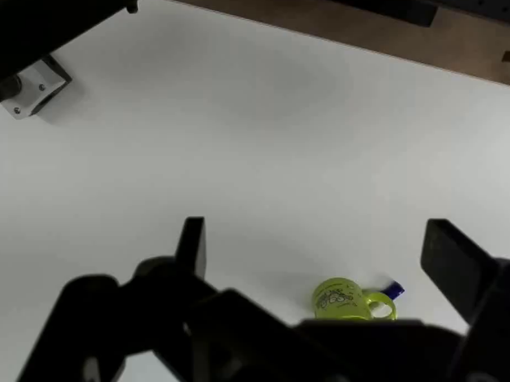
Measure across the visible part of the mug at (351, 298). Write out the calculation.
True span ≈ 12.3 cm
Edges: (312, 297), (391, 300)
Apparent span = √((391 − 312)² + (300 − 297)²) = 79 px
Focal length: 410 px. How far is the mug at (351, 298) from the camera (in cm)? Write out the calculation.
Distance = focal length × true span ÷ apparent span = 410 × 12.3 ÷ 79 = 63.8 cm
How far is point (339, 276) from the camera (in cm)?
66.4
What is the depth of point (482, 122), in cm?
56.5
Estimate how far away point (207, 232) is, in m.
0.647
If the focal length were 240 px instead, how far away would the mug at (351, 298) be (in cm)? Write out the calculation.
Distance = focal length × true span ÷ apparent span = 240 × 12.3 ÷ 79 = 37.4 cm
